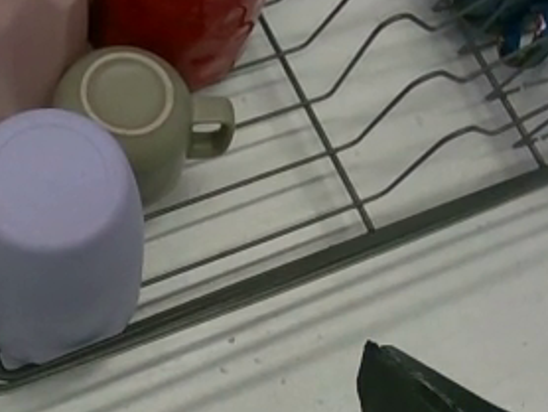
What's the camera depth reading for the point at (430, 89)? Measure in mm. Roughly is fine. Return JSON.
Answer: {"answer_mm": 460}
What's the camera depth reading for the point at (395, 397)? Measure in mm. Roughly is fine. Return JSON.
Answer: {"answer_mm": 127}
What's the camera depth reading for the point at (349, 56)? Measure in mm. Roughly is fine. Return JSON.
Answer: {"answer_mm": 455}
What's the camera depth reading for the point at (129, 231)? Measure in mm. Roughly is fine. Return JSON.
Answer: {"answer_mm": 261}
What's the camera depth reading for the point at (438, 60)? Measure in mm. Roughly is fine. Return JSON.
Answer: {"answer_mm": 469}
